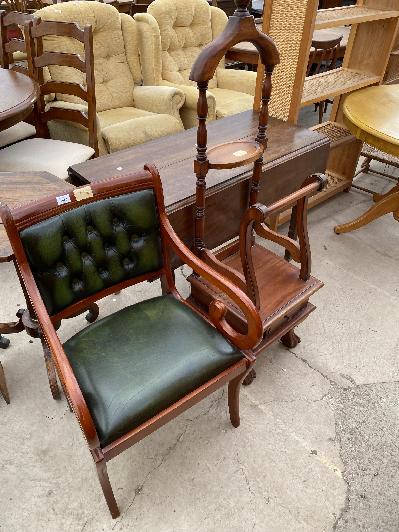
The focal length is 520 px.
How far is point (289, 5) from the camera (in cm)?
221.0
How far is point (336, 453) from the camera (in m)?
1.841
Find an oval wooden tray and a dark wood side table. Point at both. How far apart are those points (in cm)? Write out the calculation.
Oval wooden tray: pixel (234, 154), depth ≈ 185.1 cm
Dark wood side table: pixel (224, 185), depth ≈ 202.4 cm
Offset across the image ≈ 8.7 cm
Depth offset = 202.4 − 185.1 = 17.3 cm
Straight-line distance = √(offset across the image² + depth offset²) = √(8.7² + 17.3²) = 19.4 cm
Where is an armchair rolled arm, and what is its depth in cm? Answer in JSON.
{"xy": [226, 288], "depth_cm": 162.1}
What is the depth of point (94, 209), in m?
1.596
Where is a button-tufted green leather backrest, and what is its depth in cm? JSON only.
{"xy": [94, 247], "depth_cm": 163.1}
